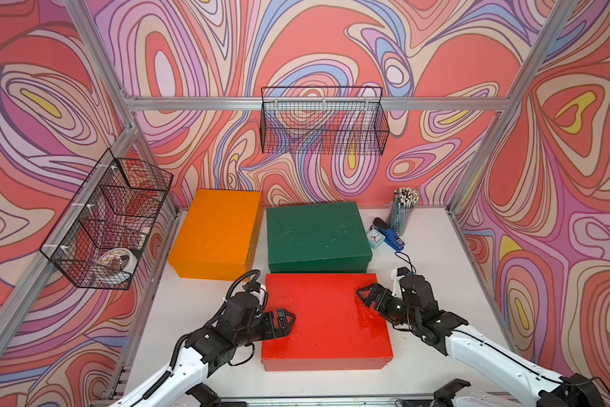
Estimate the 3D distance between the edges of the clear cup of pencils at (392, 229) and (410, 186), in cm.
16.9
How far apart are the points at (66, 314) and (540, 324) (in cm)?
124.5
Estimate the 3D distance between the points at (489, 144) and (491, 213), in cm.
23.8
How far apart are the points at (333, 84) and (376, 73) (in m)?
0.128
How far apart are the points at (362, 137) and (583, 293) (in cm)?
74.1
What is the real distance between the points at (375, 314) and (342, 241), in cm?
26.9
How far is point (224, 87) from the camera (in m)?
0.898
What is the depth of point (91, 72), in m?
0.790
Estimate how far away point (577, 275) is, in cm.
70.0
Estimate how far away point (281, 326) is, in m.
0.713
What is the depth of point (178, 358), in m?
0.534
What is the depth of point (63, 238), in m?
0.640
